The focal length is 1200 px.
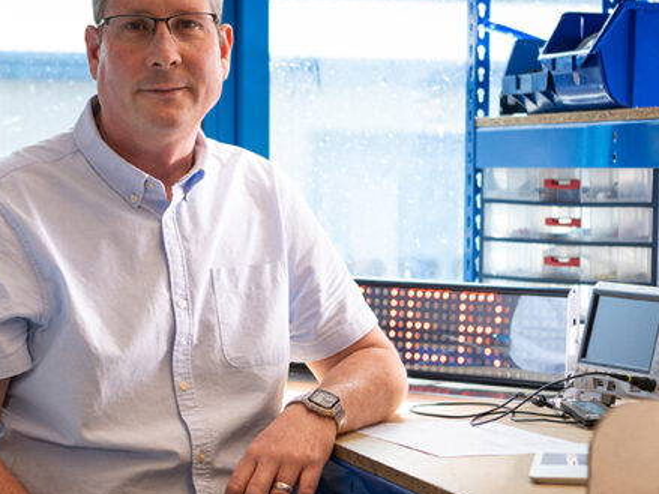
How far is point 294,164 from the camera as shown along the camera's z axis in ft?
11.0

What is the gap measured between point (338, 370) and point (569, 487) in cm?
56

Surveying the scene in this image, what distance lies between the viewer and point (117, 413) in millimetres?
1798

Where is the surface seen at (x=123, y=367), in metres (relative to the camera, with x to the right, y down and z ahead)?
(-0.31, 0.18, 1.80)

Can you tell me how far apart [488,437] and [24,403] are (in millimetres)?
722

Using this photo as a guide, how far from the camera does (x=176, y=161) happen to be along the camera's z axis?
2.00 meters

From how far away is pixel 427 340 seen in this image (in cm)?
245

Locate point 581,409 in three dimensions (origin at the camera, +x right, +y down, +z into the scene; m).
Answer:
(0.43, 0.27, 2.03)

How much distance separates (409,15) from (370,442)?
186cm

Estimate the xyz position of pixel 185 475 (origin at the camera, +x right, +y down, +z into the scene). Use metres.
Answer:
(-0.22, 0.35, 1.85)

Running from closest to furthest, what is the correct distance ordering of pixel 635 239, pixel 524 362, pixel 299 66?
pixel 524 362
pixel 635 239
pixel 299 66

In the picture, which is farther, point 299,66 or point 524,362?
point 299,66

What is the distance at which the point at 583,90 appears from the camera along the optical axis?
2565 mm

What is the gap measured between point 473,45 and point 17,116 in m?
1.12

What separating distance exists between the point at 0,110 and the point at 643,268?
156 cm

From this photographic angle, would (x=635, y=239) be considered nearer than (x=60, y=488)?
No

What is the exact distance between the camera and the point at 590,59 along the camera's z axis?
8.15ft

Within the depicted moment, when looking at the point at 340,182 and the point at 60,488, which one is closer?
the point at 60,488

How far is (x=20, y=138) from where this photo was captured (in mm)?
2916

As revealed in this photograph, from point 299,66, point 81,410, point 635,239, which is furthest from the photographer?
point 299,66

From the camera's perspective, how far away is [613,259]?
2.79m

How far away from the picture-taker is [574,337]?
7.50 feet

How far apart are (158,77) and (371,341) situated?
0.59 metres
